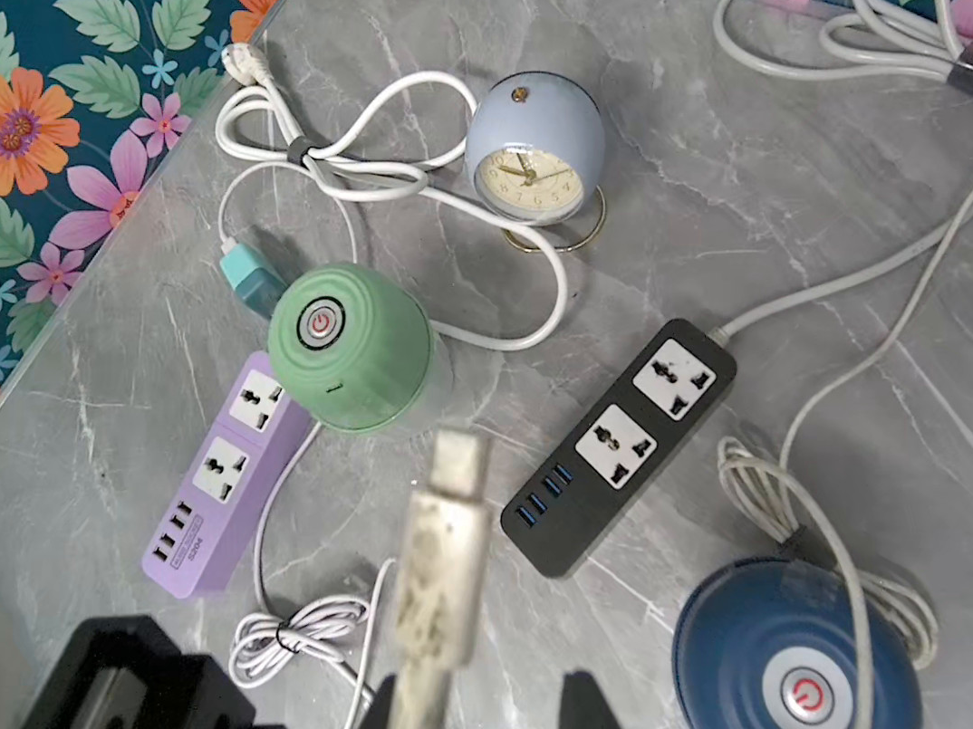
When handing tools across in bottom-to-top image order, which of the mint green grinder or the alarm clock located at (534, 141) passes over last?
the alarm clock
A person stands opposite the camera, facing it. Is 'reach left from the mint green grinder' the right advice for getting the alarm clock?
yes
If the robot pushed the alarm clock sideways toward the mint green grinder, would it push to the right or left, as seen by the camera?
left
